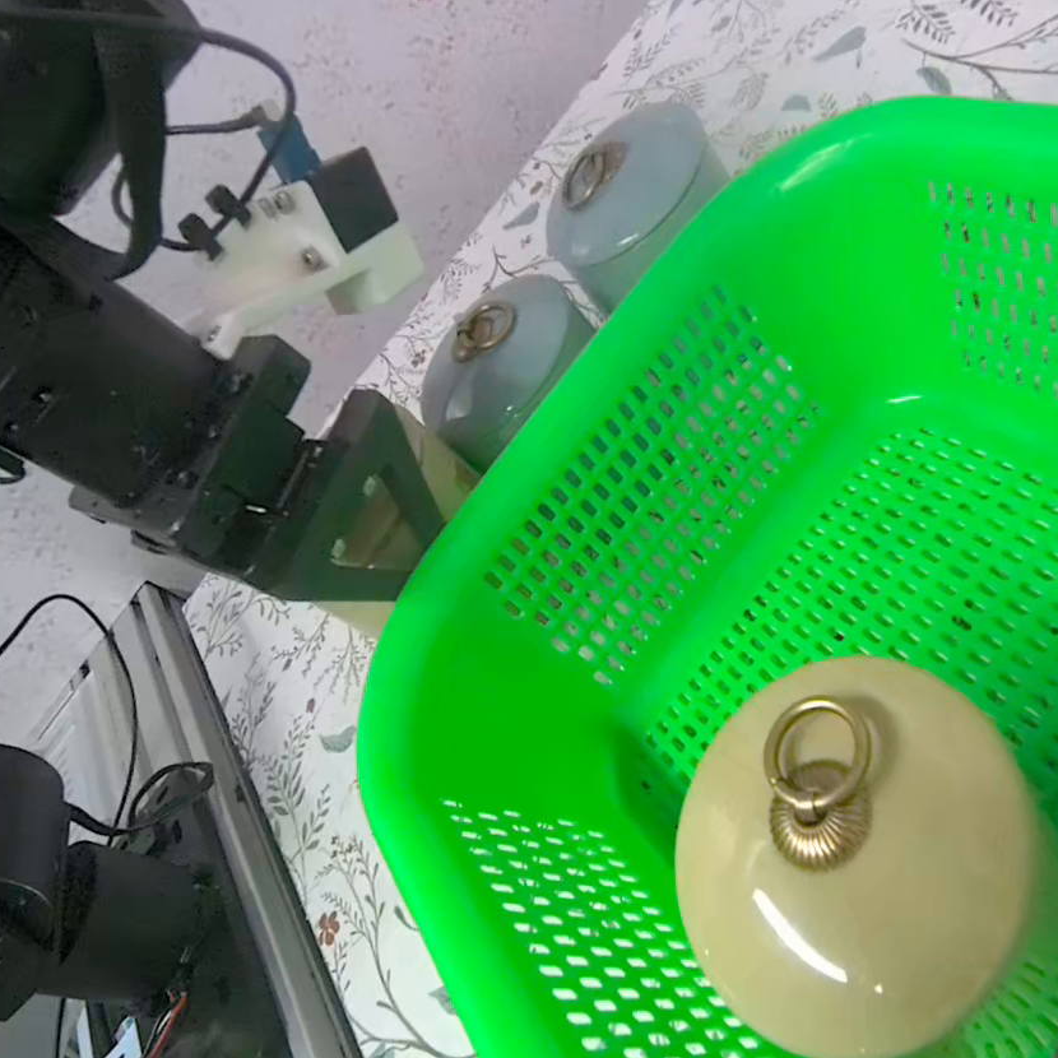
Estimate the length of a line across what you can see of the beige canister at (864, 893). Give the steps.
True size ≈ 7.6 cm
Endpoints: (707, 975), (1035, 804)
Apparent size = √((1035 − 707)² + (975 − 804)²) = 370 px
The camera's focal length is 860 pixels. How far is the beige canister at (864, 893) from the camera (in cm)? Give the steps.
Depth = focal length × true size / apparent size = 860 × 7.6 / 370 = 17.7 cm
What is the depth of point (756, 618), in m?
0.334
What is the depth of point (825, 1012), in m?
0.165
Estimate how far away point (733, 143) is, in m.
0.494
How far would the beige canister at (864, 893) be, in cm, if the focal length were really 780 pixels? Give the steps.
Depth = focal length × true size / apparent size = 780 × 7.6 / 370 = 16.0 cm
